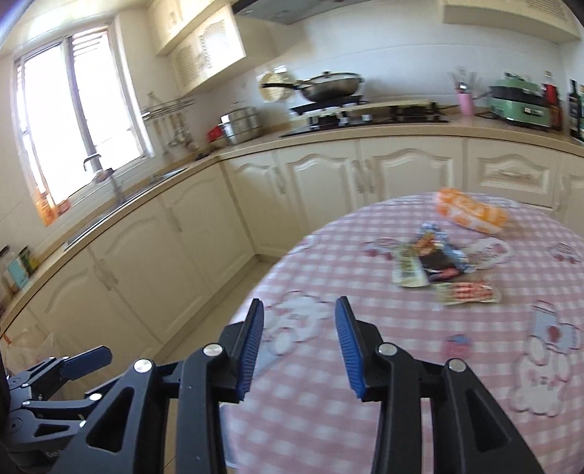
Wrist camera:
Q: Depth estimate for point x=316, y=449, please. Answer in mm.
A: 127 mm.
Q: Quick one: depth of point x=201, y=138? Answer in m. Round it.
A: 1.75 m.
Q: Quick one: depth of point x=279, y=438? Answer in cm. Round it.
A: 14 cm.
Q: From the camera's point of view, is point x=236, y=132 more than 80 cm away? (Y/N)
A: Y.
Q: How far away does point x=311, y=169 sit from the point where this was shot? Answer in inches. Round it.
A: 40 in.
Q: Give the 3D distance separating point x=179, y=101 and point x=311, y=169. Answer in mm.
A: 1354 mm.
